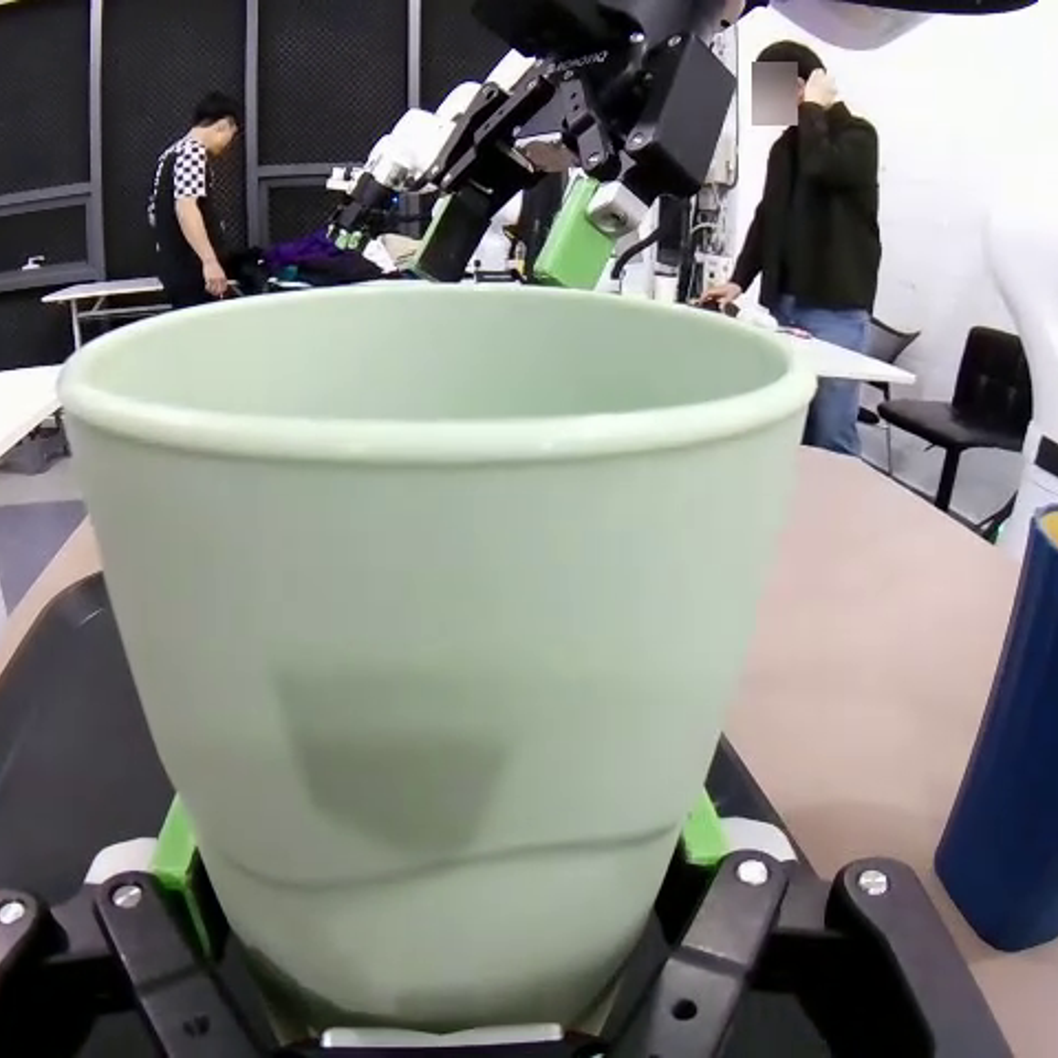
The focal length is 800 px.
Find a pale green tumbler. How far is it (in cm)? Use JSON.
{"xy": [441, 538], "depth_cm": 5.7}
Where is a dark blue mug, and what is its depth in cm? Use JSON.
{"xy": [1043, 827], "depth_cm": 15.7}
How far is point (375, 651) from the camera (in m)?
0.062
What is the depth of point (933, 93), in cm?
264.8
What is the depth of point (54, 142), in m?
3.668
